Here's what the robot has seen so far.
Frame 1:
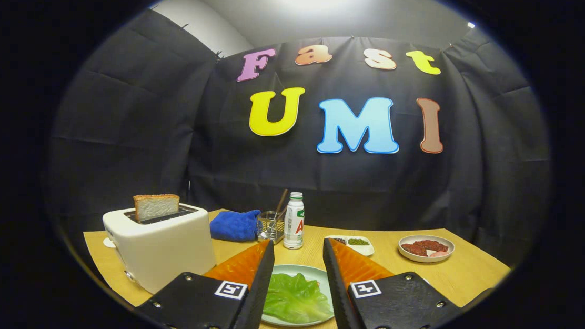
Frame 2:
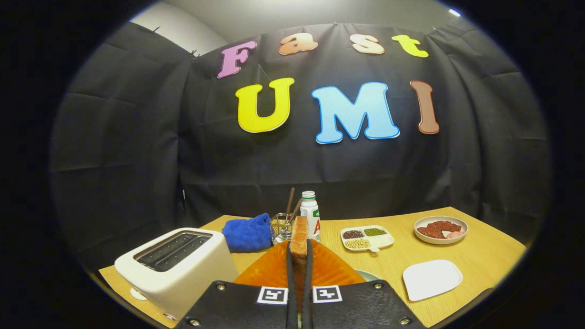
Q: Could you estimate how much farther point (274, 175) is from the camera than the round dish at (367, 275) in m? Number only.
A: 0.519
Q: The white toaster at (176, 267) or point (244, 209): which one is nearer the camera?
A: white toaster at (176, 267)
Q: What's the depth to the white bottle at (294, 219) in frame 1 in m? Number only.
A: 0.487
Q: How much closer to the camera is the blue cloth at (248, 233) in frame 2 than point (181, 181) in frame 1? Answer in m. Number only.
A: 0.498
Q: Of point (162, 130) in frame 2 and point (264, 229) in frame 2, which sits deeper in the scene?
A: point (162, 130) in frame 2
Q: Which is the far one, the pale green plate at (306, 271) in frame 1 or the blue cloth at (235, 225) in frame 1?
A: blue cloth
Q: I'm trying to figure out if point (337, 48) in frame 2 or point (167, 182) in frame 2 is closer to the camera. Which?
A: point (337, 48) in frame 2
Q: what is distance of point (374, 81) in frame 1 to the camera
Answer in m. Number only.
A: 0.701
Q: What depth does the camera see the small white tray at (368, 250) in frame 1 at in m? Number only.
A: 0.429
